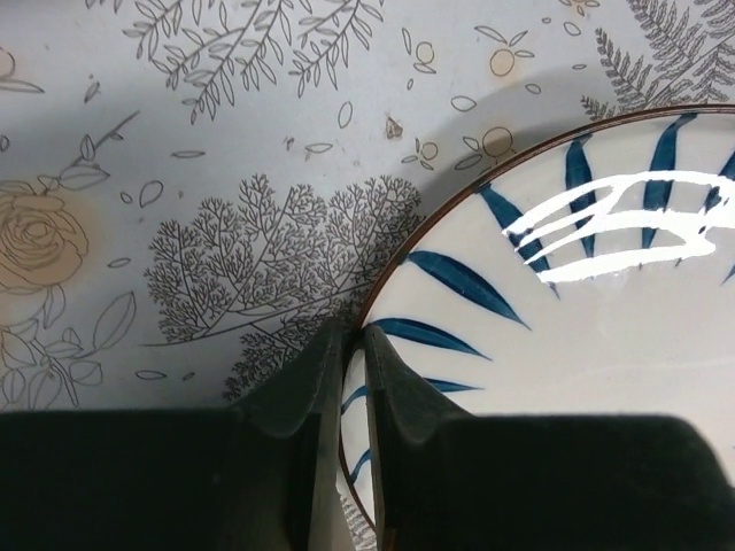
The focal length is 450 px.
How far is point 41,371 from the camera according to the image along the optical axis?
13.1cm

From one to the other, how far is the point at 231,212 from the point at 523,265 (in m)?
0.100

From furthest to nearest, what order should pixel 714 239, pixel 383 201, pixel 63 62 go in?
pixel 714 239 → pixel 383 201 → pixel 63 62

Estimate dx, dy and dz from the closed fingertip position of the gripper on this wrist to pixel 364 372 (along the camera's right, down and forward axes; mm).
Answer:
(3, 14, 7)

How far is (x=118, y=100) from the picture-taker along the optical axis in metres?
0.115

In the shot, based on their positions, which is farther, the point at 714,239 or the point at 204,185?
the point at 714,239

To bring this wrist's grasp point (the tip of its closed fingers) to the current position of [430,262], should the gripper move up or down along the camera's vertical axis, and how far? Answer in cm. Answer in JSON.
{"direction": "up", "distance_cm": 2.4}

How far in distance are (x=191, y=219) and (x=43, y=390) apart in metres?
0.068

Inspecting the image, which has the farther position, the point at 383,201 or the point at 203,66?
the point at 383,201

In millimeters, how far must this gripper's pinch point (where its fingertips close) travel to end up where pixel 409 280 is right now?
25

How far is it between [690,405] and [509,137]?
148mm

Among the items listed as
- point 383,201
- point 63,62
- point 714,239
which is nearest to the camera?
point 63,62

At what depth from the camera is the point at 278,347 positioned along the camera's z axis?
15.0 centimetres

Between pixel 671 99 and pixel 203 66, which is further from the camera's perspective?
pixel 671 99

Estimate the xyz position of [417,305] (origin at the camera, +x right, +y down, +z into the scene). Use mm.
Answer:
(20, 9, 153)

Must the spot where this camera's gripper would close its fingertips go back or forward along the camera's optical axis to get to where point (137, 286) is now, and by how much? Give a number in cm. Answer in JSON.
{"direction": "back", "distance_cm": 1.8}

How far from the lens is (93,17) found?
0.108 metres

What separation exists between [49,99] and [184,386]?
89 mm

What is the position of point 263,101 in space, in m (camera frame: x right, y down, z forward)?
(-0.026, -0.050, 0.125)

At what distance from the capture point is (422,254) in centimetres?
14.8

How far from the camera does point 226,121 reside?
12.4 centimetres

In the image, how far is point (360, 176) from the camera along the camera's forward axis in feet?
0.457

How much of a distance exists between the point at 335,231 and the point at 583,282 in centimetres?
9.5

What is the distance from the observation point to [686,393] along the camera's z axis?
0.193 metres

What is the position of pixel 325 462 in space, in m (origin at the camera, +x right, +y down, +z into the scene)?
(-0.007, 0.039, 0.097)

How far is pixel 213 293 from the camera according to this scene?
5.44 inches

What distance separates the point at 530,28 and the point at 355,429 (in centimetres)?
14.5
